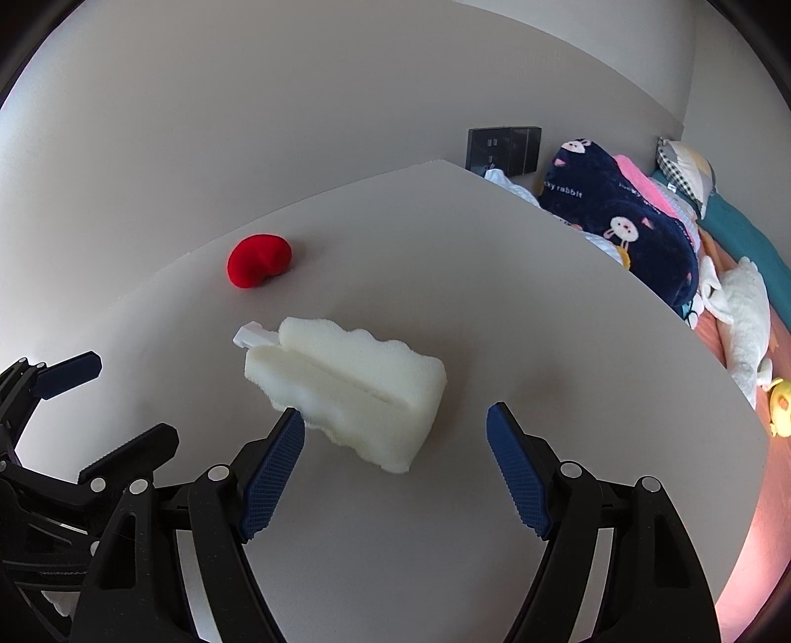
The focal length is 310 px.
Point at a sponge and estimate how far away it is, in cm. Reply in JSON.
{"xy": [356, 391], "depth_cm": 11.8}
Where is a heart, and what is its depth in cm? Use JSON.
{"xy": [258, 260], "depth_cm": 18.9}
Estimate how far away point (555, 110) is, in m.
0.37
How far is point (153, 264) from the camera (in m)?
0.22
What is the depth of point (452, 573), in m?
0.10
